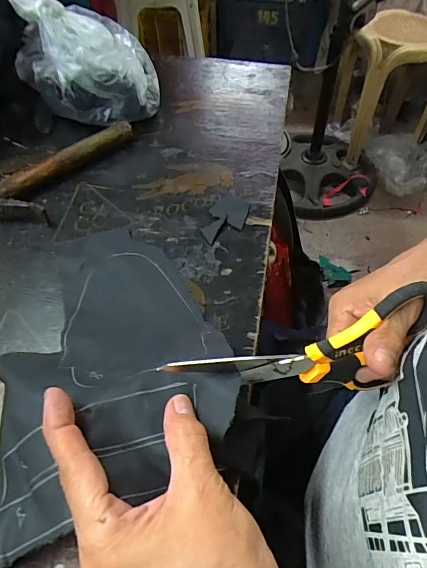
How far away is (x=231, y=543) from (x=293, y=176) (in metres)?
1.505

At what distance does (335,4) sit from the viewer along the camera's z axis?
1760mm

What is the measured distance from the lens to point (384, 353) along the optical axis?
0.787ft

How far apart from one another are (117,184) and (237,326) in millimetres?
220

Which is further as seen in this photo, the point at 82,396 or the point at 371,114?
the point at 371,114

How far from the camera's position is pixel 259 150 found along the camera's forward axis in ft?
1.565

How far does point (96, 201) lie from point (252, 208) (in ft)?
0.537

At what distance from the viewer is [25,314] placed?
34.7 centimetres

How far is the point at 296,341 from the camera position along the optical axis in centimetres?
42.6

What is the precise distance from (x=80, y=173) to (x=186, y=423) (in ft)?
1.106

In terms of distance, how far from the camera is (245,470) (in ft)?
0.875

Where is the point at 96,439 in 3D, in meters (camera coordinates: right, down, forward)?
(-0.065, 0.086, 0.226)

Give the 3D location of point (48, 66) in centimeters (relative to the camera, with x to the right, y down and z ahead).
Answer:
(-18.6, -24.6, 46.6)

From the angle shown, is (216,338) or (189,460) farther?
(216,338)

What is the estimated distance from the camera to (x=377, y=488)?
0.233 meters

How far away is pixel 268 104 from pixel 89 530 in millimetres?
517

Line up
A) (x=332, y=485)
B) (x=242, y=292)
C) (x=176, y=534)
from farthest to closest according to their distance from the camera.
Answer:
1. (x=242, y=292)
2. (x=332, y=485)
3. (x=176, y=534)

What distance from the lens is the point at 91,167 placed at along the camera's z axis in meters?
0.461

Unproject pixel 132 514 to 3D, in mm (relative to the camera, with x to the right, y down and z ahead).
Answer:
(-36, 104, 183)

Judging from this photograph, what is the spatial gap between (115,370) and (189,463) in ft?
0.291

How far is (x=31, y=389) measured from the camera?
0.254 m

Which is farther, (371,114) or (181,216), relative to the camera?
(371,114)

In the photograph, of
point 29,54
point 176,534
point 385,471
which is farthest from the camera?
point 29,54
